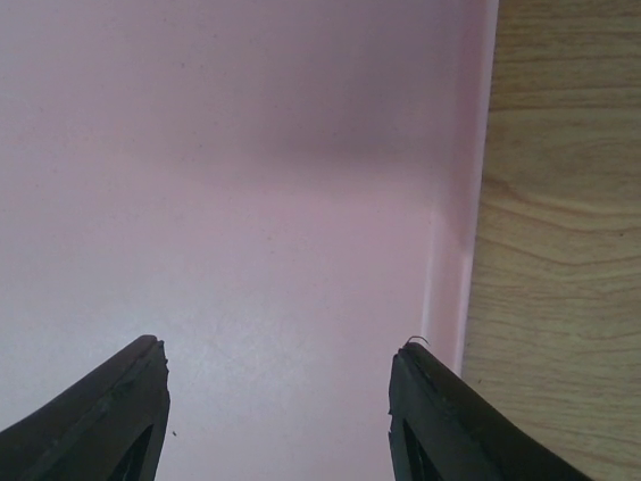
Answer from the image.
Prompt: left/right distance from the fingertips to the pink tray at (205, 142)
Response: left: 2.4 cm

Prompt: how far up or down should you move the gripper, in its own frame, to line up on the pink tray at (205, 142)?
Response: up: 3.2 cm

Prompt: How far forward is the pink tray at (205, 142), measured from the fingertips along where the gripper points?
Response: 5.6 cm

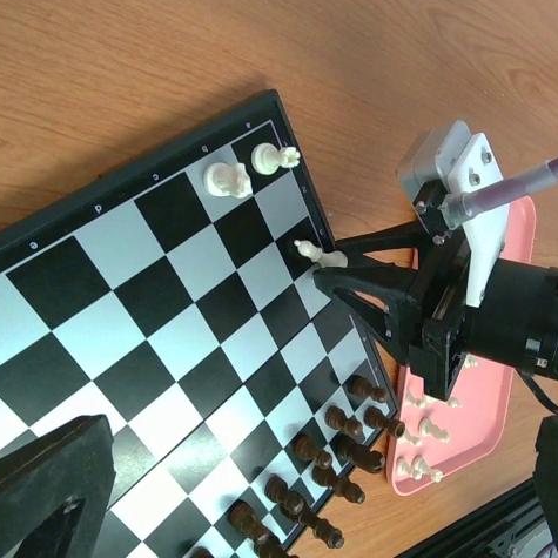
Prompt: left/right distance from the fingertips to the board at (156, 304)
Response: left: 8.7 cm

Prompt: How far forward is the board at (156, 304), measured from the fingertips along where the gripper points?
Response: 13.7 cm

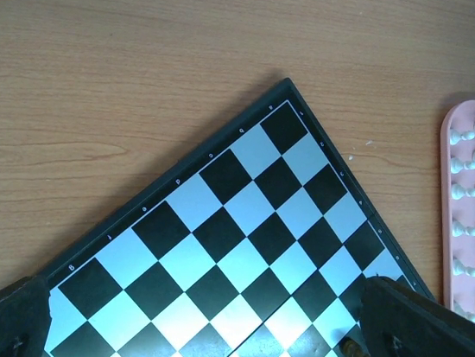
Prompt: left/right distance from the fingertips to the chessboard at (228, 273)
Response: right: 1.8 cm

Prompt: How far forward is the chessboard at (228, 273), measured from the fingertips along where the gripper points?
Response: 13.3 cm

